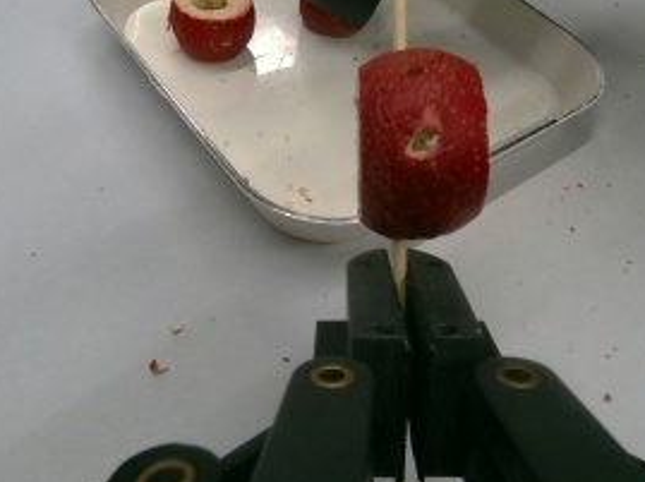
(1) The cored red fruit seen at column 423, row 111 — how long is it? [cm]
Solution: 2.6 cm.
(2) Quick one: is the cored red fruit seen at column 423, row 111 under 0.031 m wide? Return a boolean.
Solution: True
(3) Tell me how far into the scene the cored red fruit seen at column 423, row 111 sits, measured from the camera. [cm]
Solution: 6.8 cm.
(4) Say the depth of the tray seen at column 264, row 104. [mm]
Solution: 180 mm.
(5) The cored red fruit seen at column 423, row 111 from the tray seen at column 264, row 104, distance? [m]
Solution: 0.123 m.
